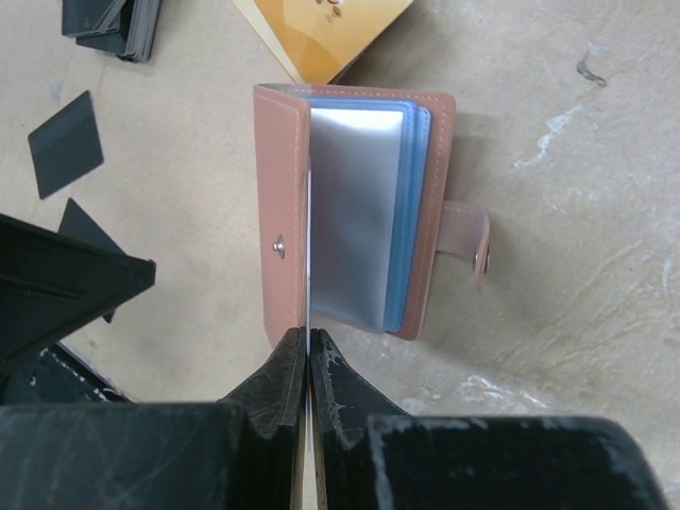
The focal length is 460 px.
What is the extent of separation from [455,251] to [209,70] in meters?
0.170

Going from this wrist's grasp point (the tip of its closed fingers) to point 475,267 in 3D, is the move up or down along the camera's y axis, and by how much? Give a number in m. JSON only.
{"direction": "up", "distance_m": 0.023}

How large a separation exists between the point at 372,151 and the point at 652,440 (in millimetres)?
143

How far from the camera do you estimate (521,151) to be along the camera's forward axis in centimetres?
18.3

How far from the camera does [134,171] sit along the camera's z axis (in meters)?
0.291

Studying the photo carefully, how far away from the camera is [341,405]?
83 millimetres

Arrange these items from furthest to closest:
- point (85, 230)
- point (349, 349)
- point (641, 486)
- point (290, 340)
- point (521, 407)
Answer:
point (85, 230)
point (349, 349)
point (521, 407)
point (290, 340)
point (641, 486)

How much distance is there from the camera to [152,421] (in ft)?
0.105

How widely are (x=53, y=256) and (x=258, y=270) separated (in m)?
0.097

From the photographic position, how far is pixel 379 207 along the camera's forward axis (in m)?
0.144

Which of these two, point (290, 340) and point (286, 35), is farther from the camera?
point (286, 35)

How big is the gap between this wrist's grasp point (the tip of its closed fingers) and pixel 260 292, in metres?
0.105

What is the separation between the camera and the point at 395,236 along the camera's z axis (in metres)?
0.147

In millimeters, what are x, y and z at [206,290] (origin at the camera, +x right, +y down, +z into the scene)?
(-78, 21, 266)

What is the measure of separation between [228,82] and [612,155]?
187mm

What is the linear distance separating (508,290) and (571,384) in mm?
42

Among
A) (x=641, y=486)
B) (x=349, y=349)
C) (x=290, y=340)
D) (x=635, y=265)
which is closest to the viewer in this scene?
(x=641, y=486)

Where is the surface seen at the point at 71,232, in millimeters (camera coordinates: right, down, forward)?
(-197, -17, 327)

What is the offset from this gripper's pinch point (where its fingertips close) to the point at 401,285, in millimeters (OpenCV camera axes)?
(30, -18, 4)

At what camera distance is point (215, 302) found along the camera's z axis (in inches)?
10.36

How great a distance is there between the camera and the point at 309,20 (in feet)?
0.625

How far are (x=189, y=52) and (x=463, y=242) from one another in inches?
7.53

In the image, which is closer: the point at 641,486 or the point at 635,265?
the point at 641,486

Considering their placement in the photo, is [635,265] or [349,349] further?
[349,349]

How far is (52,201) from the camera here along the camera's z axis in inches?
13.30

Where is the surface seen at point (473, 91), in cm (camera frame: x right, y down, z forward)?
(5.4, -6.6, 19.1)

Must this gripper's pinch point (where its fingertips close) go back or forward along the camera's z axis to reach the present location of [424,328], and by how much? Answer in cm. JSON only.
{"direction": "forward", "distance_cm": 5.8}
